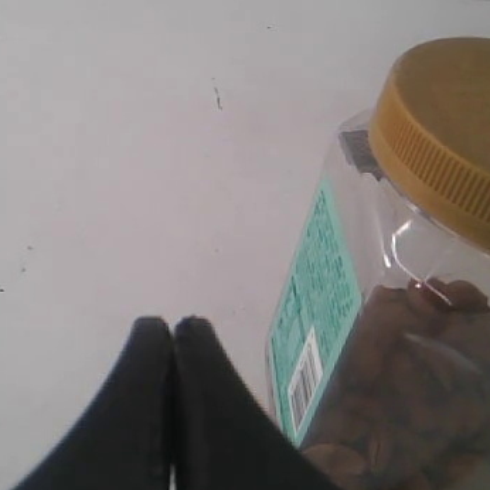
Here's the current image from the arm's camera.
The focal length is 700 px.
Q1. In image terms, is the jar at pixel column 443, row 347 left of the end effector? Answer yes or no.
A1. No

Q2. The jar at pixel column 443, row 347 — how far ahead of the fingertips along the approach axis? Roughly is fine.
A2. 6 cm

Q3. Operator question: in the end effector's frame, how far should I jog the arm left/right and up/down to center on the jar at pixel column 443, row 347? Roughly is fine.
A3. 7 cm right, then 4 cm down

